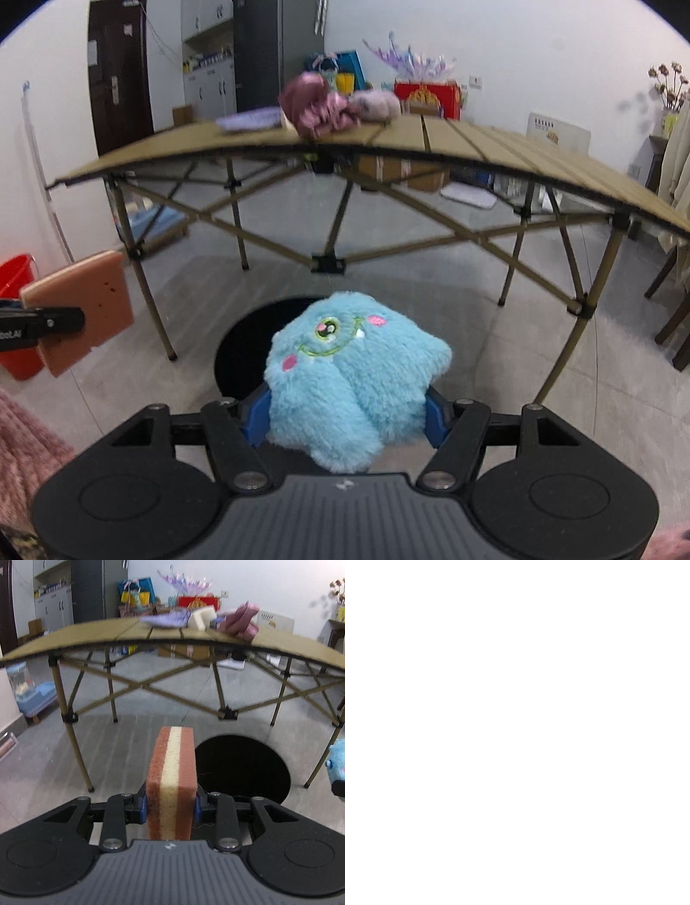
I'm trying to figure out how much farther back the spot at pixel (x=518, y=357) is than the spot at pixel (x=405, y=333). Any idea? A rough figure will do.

About 61 centimeters

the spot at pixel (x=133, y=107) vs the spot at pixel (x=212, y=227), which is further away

The spot at pixel (x=133, y=107)

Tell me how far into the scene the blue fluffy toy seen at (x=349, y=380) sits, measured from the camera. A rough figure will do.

About 12 centimeters

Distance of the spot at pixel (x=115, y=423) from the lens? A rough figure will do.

About 56 centimeters

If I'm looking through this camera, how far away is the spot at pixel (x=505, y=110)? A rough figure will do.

About 163 centimeters

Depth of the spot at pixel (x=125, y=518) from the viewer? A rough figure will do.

About 4 centimeters

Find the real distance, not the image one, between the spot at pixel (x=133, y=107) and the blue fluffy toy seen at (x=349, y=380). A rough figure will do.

About 380 centimeters

